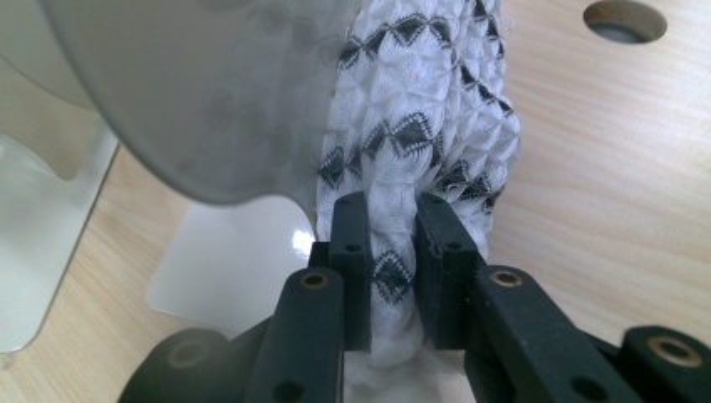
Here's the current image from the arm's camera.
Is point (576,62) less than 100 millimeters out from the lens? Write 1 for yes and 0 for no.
0
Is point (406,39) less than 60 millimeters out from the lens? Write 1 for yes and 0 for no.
0
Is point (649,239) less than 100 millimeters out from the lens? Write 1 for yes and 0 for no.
0
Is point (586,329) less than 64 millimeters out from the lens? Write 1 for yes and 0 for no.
0
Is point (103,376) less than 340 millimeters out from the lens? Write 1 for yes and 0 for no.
1
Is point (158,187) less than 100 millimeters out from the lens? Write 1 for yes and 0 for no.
0
